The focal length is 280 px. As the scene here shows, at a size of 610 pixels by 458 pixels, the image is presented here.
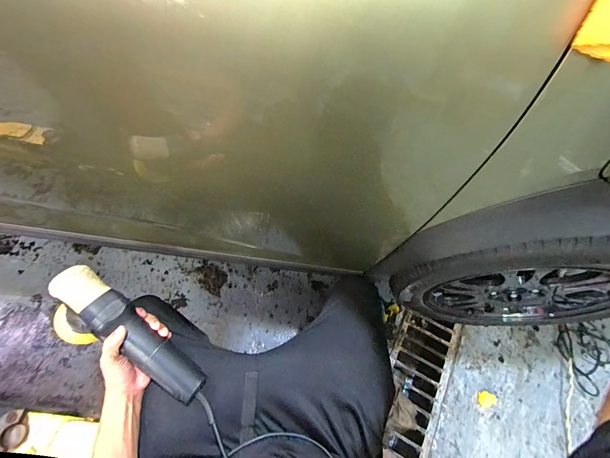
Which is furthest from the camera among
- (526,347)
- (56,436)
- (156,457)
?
(526,347)

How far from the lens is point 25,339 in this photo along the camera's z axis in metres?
0.900

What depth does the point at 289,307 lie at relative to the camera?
1.039m

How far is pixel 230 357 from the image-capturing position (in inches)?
22.31

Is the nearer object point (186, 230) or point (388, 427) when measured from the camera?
point (388, 427)

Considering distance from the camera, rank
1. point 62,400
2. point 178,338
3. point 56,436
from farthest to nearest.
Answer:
point 62,400, point 56,436, point 178,338

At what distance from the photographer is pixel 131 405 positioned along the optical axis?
464 millimetres

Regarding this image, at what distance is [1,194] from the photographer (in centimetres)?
126.2

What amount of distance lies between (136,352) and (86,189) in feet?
3.019

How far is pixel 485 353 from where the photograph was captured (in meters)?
1.014

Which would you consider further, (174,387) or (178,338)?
(178,338)

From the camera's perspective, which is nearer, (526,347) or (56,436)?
(56,436)

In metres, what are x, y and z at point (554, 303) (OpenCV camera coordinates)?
(0.750, 0.223, 0.859)

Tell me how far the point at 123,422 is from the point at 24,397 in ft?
2.211

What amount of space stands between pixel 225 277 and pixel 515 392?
107.3cm

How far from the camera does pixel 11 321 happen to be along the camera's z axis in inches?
36.50

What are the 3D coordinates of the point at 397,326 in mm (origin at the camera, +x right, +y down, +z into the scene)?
(336, 358, 1042)

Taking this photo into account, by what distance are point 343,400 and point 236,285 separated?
0.624 m

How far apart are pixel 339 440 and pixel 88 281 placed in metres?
0.512

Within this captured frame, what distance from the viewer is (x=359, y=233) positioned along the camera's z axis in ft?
3.871

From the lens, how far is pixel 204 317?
999 millimetres

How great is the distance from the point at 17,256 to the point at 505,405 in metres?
1.763

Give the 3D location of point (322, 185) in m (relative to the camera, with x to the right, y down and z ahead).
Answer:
(0.075, -0.185, 1.208)
